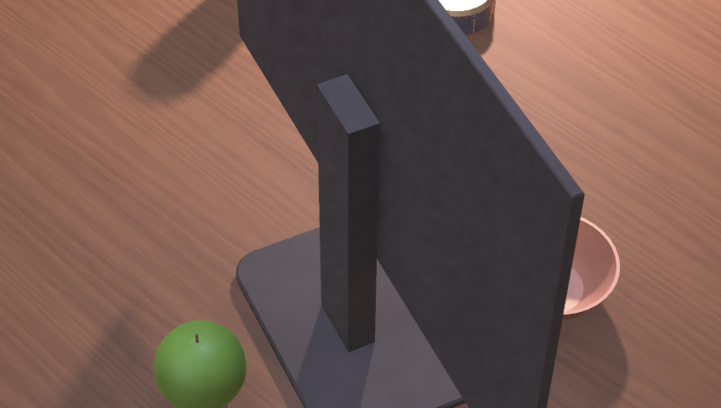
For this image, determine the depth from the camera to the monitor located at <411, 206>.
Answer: 1.10 m
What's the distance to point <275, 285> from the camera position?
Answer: 1.35 m
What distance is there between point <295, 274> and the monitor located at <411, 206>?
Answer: 0.28 m
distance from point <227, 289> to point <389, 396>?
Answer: 0.18 m
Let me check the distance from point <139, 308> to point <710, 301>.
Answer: 0.50 m
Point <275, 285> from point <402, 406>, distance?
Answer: 0.17 m
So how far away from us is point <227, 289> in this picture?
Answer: 1.36 m
